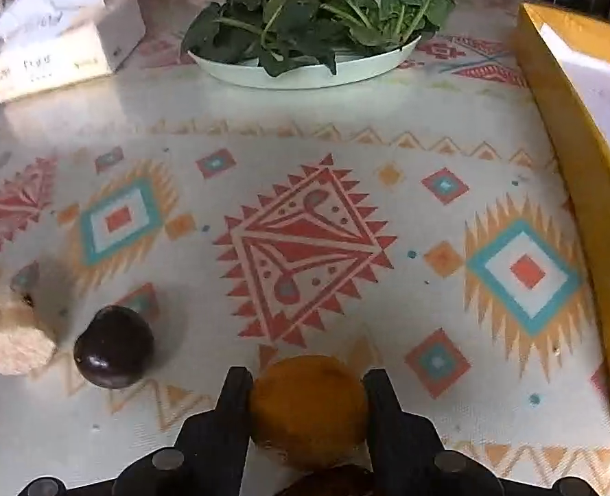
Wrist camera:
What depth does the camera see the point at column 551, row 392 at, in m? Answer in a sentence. The point at column 551, row 392 sits 0.118 m from the camera.
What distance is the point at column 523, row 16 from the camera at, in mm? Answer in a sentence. Measured from the camera, the point at column 523, row 16 is 245 mm away.
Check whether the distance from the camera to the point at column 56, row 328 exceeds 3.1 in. yes
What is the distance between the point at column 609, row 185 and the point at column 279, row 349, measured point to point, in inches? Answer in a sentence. The real-world distance between the point at column 609, row 185 and the point at column 279, row 349 is approximately 5.3 in.
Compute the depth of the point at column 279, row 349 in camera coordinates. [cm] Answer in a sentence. The point at column 279, row 349 sits 13.9 cm from the camera.
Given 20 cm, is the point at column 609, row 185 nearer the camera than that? yes
